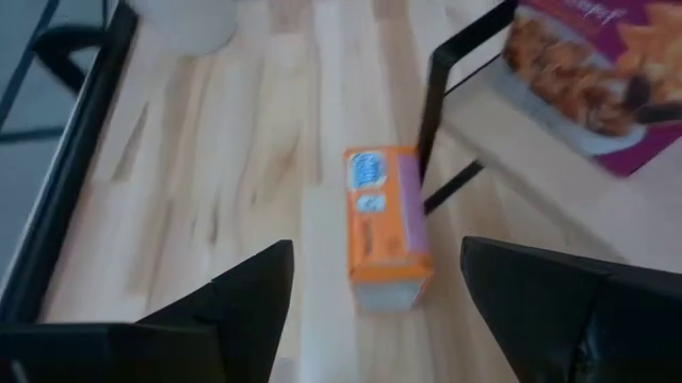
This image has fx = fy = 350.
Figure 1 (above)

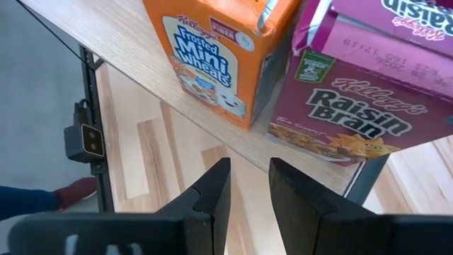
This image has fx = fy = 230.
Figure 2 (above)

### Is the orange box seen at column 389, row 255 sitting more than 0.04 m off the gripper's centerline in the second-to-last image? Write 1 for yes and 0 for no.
0

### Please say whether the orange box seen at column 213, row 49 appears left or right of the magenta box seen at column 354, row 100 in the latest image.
left

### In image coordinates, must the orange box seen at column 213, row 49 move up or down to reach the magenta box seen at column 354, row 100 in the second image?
down

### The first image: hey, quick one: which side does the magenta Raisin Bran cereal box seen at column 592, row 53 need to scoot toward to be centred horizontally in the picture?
left

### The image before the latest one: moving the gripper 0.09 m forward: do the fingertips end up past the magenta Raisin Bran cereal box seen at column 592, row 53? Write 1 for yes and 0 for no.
1

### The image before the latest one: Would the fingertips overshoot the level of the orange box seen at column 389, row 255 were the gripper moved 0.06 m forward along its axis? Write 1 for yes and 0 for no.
1

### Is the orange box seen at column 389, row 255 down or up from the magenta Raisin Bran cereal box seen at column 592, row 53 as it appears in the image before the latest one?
down

